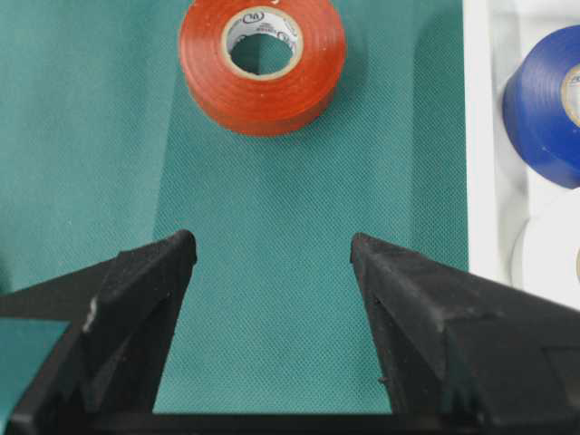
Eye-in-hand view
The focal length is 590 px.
Find the blue roll and give the pixel. (544, 109)
What is the direct line distance between point (415, 88) and point (308, 86)? Use a full sentence. A string stretched from point (415, 88) to point (308, 86) would measure 5.7 cm.
